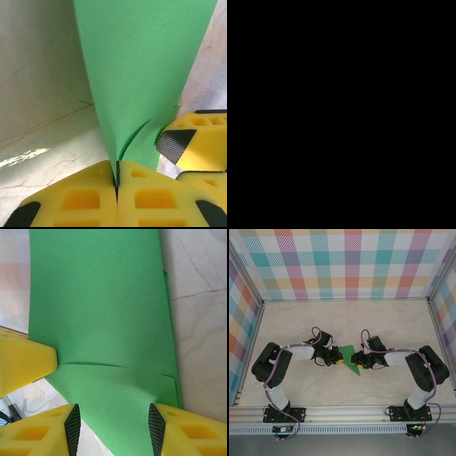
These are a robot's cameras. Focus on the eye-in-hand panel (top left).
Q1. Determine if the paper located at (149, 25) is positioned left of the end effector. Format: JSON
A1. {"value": false}

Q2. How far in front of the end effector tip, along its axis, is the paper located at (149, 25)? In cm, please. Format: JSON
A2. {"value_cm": 3.1}

